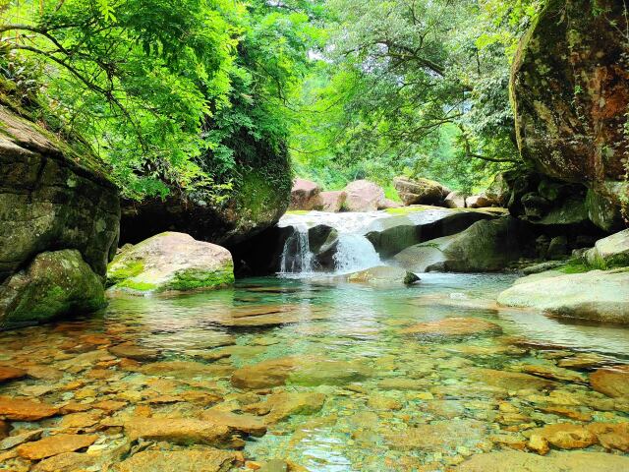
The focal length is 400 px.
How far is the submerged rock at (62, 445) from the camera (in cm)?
183.5
